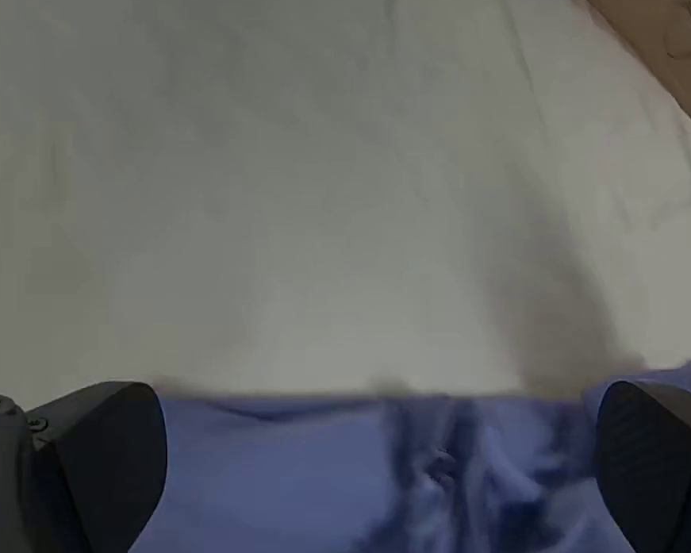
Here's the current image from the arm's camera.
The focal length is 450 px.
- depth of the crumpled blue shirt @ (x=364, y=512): 23.5 cm
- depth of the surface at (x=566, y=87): 54.3 cm
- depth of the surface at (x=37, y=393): 23.5 cm
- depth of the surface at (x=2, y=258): 26.9 cm
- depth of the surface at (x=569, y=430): 26.8 cm
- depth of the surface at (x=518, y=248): 36.7 cm
